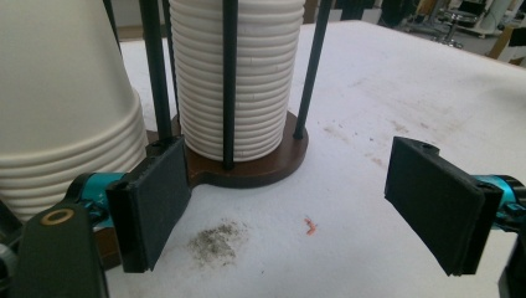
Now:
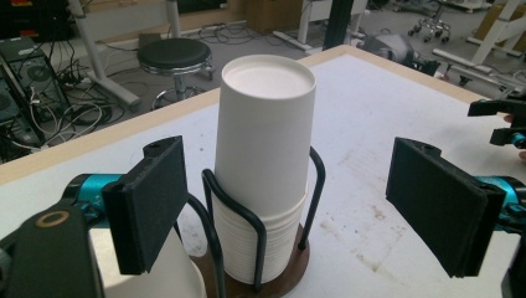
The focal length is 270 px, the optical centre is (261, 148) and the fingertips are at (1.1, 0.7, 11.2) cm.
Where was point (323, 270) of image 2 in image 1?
[325, 167]
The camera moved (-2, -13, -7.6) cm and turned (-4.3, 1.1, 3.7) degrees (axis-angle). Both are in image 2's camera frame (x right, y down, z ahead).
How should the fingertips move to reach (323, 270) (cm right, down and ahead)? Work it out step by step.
Same point in image 1: (325, 167)
Lens distortion: small
Without the rotation = (325, 167) rotated by (4.3, -1.1, -3.7) degrees = (320, 143)
Parallax in y = 143 − 270 = -127 px
Pixels from centre = 143 − 148 = -5 px
Depth = (focal length × move down − pixels from centre × move ahead) / parallax = (270 × (-13) − (-5) × (-7.6)) / (-127) = (-3510 − 38) / (-127) = -3548 / (-127) = 27.9 cm
Right of the camera ≈ 6.4 cm
Down from the camera ≈ 12.8 cm
Offset = (right, down, depth) − fingertips = (6.4, 12.8, 27.9) − (1.1, 0.7, 11.2) = (5.3, 12.1, 16.7) cm
Is that point where the fingertips would close? no
